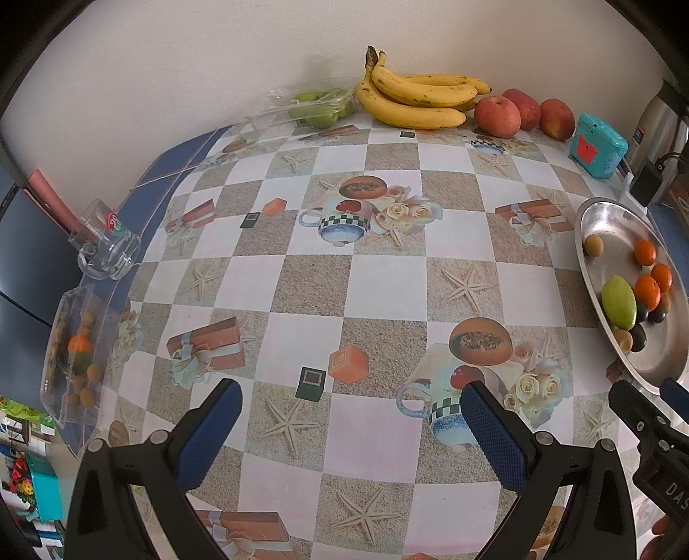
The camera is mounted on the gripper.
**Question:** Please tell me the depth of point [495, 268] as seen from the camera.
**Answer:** approximately 212mm

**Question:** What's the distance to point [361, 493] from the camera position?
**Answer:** approximately 153mm

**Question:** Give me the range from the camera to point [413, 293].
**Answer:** approximately 214mm

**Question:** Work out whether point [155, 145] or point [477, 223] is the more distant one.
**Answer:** point [155, 145]

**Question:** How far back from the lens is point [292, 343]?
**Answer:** approximately 211mm

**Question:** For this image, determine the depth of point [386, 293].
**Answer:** approximately 218mm

